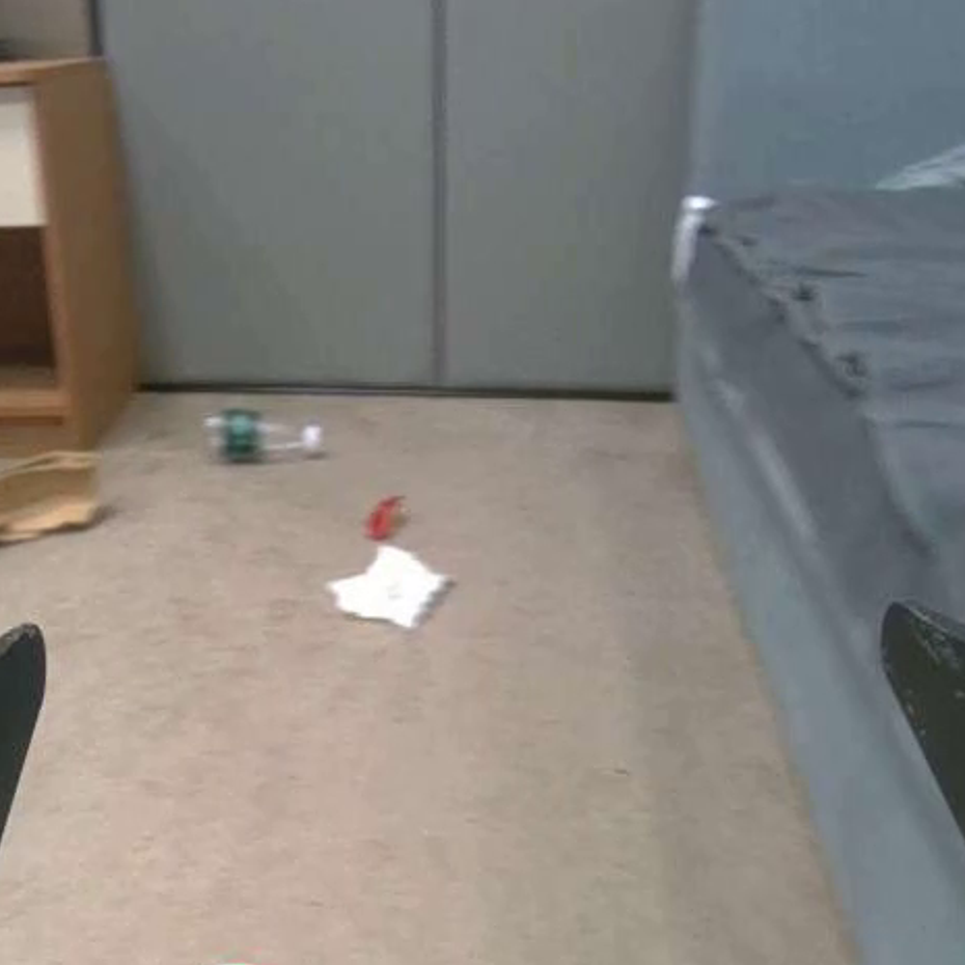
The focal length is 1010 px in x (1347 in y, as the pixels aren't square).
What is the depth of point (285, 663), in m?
1.07
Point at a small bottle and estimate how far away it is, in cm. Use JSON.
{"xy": [235, 432], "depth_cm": 148.8}
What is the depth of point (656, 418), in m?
1.61
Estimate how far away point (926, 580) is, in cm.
54.4
